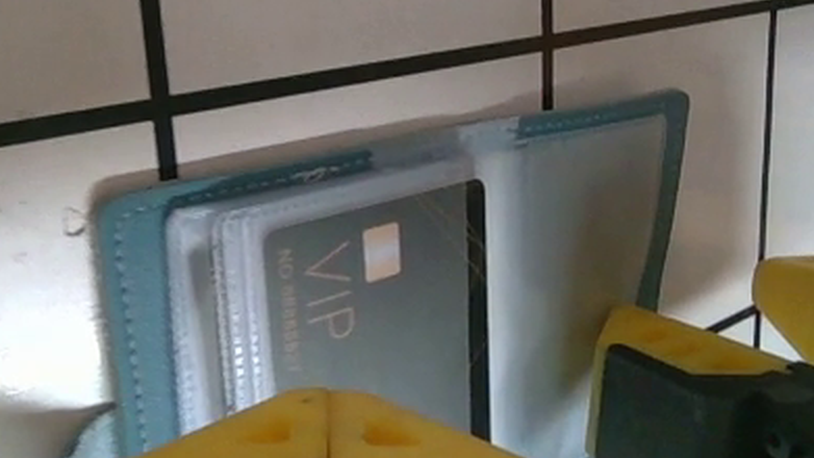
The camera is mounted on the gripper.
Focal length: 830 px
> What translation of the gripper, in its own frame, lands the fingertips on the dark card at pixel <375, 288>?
1.1 cm right; 3.3 cm down; 7.1 cm forward
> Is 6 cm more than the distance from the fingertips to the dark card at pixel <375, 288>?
no
